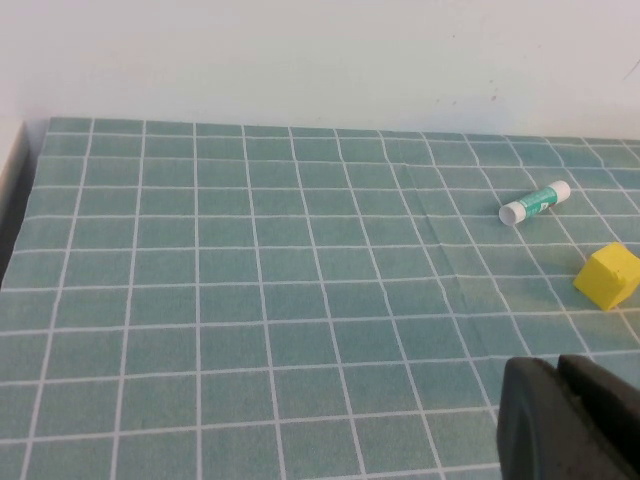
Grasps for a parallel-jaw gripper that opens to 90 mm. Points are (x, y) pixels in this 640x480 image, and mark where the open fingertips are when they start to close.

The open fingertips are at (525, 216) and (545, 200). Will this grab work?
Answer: No

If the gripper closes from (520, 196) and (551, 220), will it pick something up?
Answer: Yes

